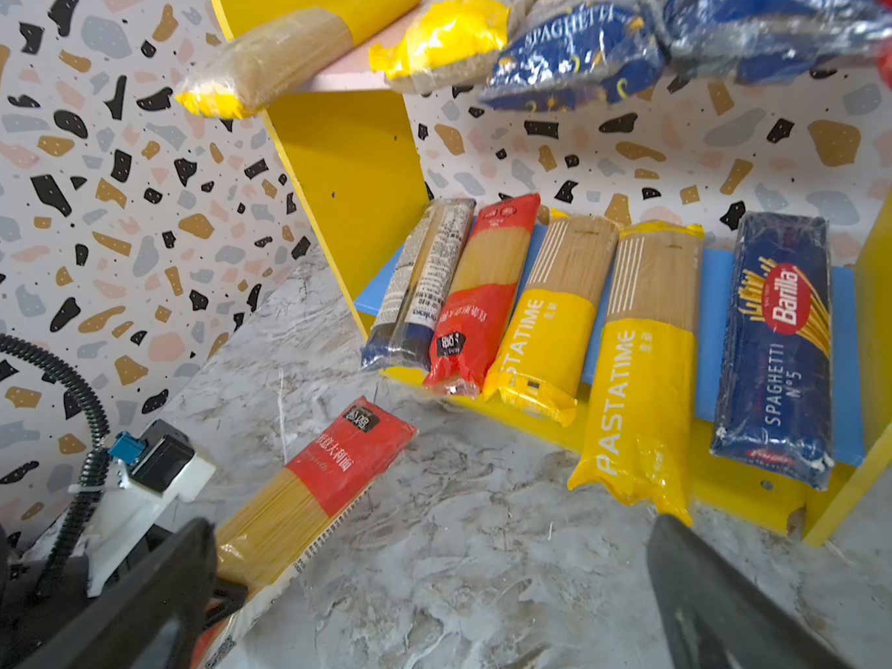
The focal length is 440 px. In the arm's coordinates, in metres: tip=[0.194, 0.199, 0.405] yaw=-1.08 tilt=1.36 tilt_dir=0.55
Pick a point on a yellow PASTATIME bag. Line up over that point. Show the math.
Yellow PASTATIME bag: pixel (641, 412)
Spot straight below the gripper: below the image
Gap right in the image: about 0.110 m
Gap up in the image: about 0.159 m
Image right, in the arm's axes = (cos(yaw), sin(yaw)) = (cos(-1.08), sin(-1.08)) = (0.471, -0.882)
Image up, in the arm's axes = (-sin(yaw), cos(yaw)) = (0.882, 0.471)
Move = gap right * image right + gap up * image up = 0.110 * (0.471, -0.882) + 0.159 * (0.882, 0.471) = (0.192, -0.022) m
Goal = tip + move = (0.194, 0.199) + (0.192, -0.022) = (0.386, 0.177) m
Distance to move = sqrt(0.192^2 + (-0.022)^2) = 0.193 m
Lined up already (within 0.02 m)? 0.193 >= 0.02, so no
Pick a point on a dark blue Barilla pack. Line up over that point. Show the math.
Dark blue Barilla pack: pixel (771, 429)
Spot straight below the gripper: below the image
Gap right in the image: about 0.185 m
Gap up in the image: about 0.131 m
Image right, in the arm's axes = (cos(yaw), sin(yaw)) = (cos(-1.08), sin(-1.08)) = (0.471, -0.882)
Image up, in the arm's axes = (-sin(yaw), cos(yaw)) = (0.882, 0.471)
Move = gap right * image right + gap up * image up = 0.185 * (0.471, -0.882) + 0.131 * (0.882, 0.471) = (0.203, -0.101) m
Goal = tip + move = (0.194, 0.199) + (0.203, -0.101) = (0.397, 0.098) m
Distance to move = sqrt(0.203^2 + (-0.101)^2) = 0.227 m
Lined up already (within 0.02 m)? 0.227 >= 0.02, so no
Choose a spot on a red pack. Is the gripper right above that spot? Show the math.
Red pack: pixel (475, 312)
Spot straight below the gripper: below the image
Gap right in the image: about -0.004 m
Gap up in the image: about 0.282 m
Image right, in the arm's axes = (cos(yaw), sin(yaw)) = (cos(-1.08), sin(-1.08)) = (0.471, -0.882)
Image up, in the arm's axes = (-sin(yaw), cos(yaw)) = (0.882, 0.471)
Move = gap right * image right + gap up * image up = -0.004 * (0.471, -0.882) + 0.282 * (0.882, 0.471) = (0.247, 0.136) m
Goal = tip + move = (0.194, 0.199) + (0.247, 0.136) = (0.441, 0.335) m
Distance to move = sqrt(0.247^2 + 0.136^2) = 0.282 m
Lined up (within 0.02 m)? 0.282 >= 0.02, so no
